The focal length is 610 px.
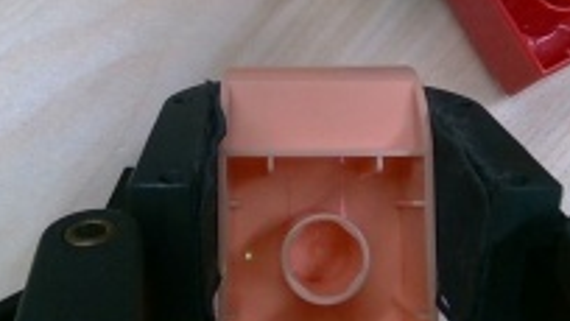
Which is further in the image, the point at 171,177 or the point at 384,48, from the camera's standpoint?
the point at 384,48

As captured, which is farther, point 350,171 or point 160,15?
point 160,15

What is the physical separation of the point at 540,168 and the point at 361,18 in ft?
0.258

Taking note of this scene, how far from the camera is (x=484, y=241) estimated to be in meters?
0.077

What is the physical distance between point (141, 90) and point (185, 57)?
0.044 ft

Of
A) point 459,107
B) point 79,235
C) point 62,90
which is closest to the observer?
point 79,235

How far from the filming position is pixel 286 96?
93mm

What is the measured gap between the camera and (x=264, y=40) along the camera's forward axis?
147mm

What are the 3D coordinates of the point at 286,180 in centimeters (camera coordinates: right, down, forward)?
(0.0, 0.3, 9.2)

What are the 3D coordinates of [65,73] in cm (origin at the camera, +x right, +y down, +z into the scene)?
(-5.4, -2.1, 14.6)

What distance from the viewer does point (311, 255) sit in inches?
3.60

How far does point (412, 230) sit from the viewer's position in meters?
0.091

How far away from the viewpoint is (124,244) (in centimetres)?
7.0

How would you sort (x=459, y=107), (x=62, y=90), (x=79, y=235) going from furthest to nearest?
(x=62, y=90), (x=459, y=107), (x=79, y=235)

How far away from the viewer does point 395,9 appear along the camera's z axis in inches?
5.81

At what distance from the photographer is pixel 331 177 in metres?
0.092

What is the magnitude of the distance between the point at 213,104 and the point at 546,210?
50mm

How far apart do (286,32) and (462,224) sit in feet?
0.260

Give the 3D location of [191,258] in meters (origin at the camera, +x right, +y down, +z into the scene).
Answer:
(-0.012, 0.012, 0.078)

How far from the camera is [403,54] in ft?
0.480

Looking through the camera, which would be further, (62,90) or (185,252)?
(62,90)

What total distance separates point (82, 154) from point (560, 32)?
11.2 cm

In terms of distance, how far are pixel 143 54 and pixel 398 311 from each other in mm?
89
